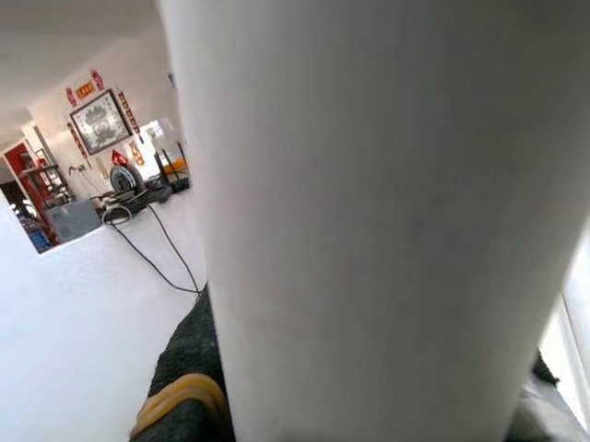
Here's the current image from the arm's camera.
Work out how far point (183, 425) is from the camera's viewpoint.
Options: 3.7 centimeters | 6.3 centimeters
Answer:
6.3 centimeters
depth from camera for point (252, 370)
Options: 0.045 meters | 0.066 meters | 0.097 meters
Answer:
0.066 meters
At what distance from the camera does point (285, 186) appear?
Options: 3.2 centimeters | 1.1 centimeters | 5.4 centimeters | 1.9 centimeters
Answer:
5.4 centimeters
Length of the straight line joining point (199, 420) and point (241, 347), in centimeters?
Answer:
1.4 centimeters.
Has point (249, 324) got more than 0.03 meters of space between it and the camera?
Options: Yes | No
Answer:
Yes
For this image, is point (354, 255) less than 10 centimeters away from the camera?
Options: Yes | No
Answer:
Yes
